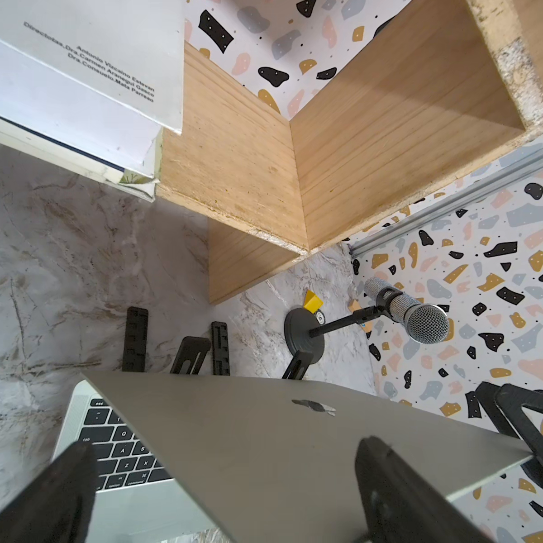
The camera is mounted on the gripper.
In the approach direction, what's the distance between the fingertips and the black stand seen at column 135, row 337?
Moving straight along its axis, the tool tip reaches the level of the black stand seen at column 135, row 337 after 276 mm.
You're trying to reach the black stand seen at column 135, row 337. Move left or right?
The side of the gripper that the black stand seen at column 135, row 337 is on is the left.
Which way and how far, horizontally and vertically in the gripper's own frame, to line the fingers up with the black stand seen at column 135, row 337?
The alignment correction needed for the black stand seen at column 135, row 337 in the gripper's frame is 128 mm to the left and 162 mm down.
